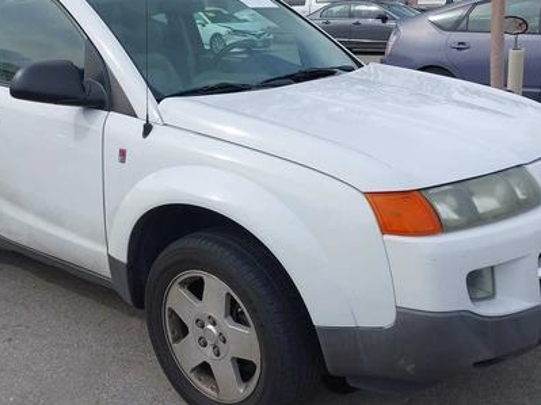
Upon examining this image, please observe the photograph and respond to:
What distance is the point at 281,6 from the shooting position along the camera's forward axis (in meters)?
4.30

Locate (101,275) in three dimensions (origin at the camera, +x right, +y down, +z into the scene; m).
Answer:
(-0.75, 0.32, 3.36)

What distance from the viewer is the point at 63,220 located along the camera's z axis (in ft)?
11.2

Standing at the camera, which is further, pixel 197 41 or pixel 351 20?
pixel 351 20

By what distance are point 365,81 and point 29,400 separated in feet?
6.81

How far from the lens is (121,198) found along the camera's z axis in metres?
3.10

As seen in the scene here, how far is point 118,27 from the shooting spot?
3319mm

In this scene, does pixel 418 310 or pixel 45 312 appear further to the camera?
pixel 45 312

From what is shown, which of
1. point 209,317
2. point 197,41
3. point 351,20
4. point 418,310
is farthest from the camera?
point 351,20

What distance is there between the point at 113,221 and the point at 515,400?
1.78m

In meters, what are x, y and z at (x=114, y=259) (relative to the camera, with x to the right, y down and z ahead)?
(-0.66, 0.24, 3.21)

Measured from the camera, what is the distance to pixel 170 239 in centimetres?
324

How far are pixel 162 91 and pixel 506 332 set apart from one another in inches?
62.9

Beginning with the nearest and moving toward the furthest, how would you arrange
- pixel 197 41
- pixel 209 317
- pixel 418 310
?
1. pixel 418 310
2. pixel 209 317
3. pixel 197 41

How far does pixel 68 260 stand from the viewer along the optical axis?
3.51 m

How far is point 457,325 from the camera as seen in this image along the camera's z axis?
2.47 m

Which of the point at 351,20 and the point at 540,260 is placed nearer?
the point at 540,260

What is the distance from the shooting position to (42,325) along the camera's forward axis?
3.90 m

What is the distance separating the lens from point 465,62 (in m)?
7.93

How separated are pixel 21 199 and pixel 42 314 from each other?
73cm

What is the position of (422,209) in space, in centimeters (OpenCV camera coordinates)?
(47, 2, 246)

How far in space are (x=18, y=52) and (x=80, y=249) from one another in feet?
3.54

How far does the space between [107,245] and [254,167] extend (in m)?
0.89
